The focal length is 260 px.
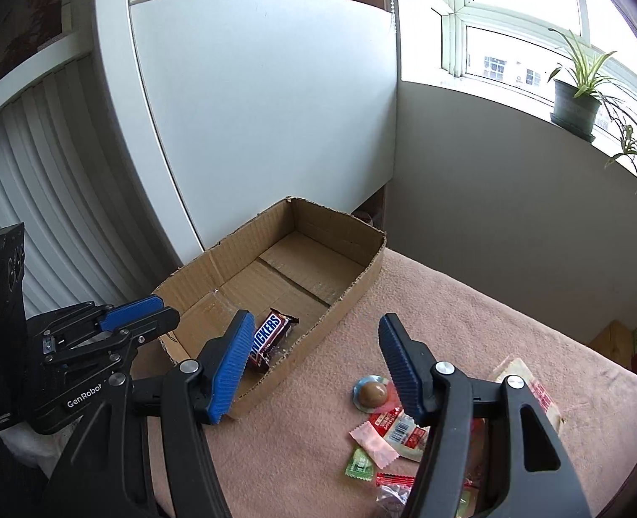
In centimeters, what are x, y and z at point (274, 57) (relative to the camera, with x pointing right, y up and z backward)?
(-6.3, 29.2, -29.0)

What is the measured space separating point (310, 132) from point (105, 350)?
1.440 feet

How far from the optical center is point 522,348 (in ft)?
0.76

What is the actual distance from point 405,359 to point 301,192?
0.44m

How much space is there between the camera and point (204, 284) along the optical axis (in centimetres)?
31.6

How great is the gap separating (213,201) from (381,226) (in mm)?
696

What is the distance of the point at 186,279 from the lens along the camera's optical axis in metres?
0.29

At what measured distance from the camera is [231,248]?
330 millimetres

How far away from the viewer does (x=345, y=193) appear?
1.994 ft

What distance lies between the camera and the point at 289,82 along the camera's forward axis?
0.34 meters

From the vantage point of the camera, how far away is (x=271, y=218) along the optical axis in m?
0.36

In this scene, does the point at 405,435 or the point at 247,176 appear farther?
the point at 247,176

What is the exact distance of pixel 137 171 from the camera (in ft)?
0.73

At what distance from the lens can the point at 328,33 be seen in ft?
1.08

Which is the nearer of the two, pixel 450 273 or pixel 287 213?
pixel 287 213

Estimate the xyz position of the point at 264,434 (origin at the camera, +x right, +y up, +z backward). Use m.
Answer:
(-0.051, -0.171, -0.205)

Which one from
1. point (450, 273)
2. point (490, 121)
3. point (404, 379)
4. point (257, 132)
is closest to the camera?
point (404, 379)

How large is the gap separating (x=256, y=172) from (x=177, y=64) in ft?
0.68

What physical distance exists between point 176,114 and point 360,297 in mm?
316

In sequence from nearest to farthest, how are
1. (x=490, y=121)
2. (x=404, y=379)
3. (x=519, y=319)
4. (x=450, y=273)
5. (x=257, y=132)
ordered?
(x=404, y=379) → (x=519, y=319) → (x=257, y=132) → (x=490, y=121) → (x=450, y=273)

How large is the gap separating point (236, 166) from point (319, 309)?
0.747ft

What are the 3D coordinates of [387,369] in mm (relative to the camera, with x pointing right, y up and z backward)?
(72, -116, -247)

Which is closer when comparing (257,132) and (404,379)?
(404,379)
